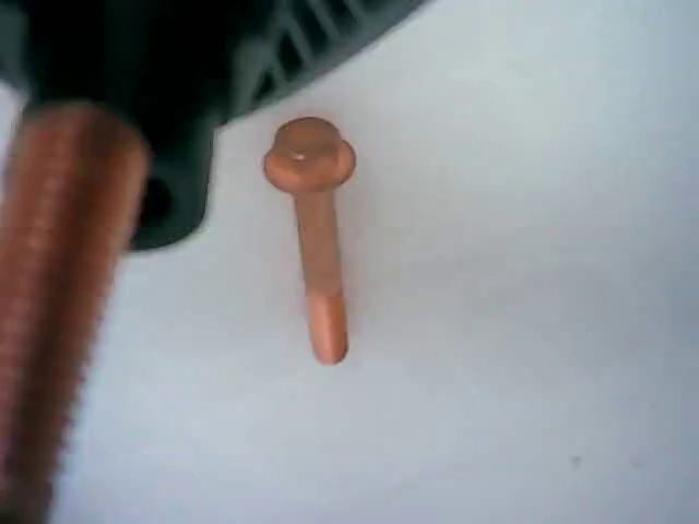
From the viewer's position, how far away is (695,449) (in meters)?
0.207

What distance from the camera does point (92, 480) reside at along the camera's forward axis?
0.210 meters

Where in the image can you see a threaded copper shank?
(55,317)
